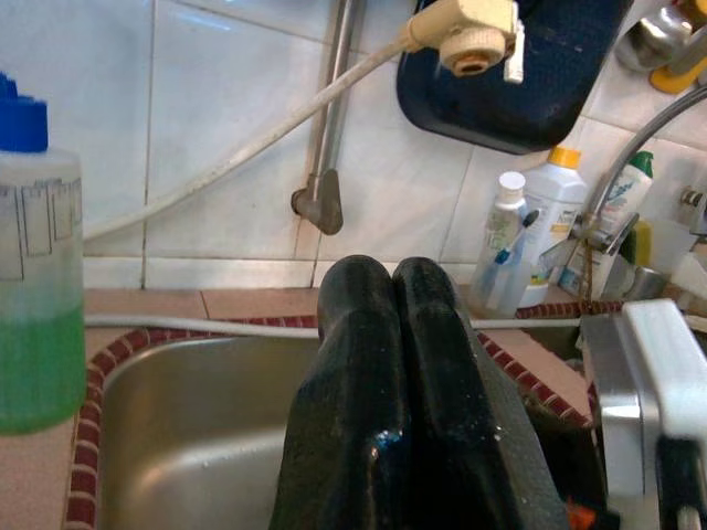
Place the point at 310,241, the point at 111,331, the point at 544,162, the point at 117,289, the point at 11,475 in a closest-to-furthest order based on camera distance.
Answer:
the point at 11,475
the point at 111,331
the point at 117,289
the point at 310,241
the point at 544,162

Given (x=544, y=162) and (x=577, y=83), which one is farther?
(x=544, y=162)

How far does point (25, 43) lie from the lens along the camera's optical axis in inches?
13.58

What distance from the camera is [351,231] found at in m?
0.553

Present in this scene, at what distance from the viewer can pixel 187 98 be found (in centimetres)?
41.1

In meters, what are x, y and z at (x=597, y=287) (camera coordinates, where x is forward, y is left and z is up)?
(0.723, -0.393, -0.036)

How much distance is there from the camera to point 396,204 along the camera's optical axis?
56.9cm

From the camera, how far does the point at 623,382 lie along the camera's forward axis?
112 millimetres

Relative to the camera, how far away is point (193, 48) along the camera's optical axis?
0.399 metres

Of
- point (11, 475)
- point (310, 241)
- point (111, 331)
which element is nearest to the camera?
point (11, 475)

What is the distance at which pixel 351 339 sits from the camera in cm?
6.8

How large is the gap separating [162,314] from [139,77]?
0.217m

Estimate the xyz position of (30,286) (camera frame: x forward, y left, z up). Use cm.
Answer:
(24.3, 18.0, -1.1)

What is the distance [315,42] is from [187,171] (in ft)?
0.600

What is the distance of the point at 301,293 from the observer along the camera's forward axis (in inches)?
21.15

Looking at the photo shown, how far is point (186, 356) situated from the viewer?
1.340 feet

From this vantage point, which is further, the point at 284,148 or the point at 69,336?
the point at 284,148

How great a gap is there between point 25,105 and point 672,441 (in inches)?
11.86

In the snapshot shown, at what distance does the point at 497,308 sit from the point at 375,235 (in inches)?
7.22

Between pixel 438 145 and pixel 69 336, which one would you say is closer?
pixel 69 336

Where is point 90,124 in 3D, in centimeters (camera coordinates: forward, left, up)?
(38.3, 23.2, 12.4)

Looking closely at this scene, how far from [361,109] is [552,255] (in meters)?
0.340

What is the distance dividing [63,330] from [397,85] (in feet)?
1.330
